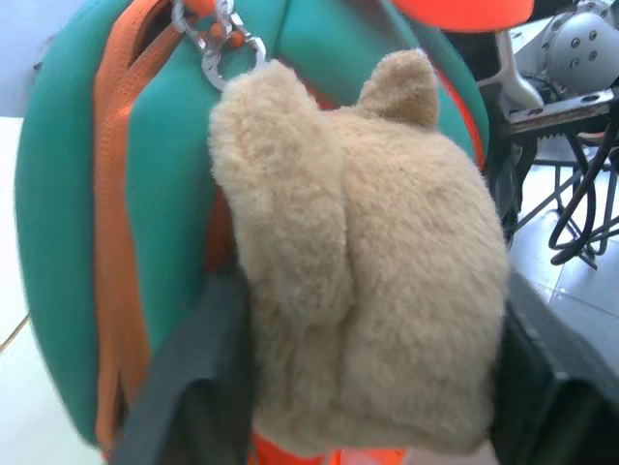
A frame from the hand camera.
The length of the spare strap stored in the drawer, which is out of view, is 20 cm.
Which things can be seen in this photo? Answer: A plush animal, a green and orange bag, gripper fingers, cables, metal equipment and a tiled floor.
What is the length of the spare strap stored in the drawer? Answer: 20 cm.
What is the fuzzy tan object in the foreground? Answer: A plush animal.
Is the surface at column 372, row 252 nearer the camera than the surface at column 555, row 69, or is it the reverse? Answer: the surface at column 372, row 252
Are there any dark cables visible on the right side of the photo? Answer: Yes, dark cables are visible on the right side.
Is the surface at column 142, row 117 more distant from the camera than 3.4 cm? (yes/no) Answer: yes
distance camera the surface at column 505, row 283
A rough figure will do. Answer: 7 cm
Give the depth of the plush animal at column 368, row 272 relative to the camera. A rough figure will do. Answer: 7 cm
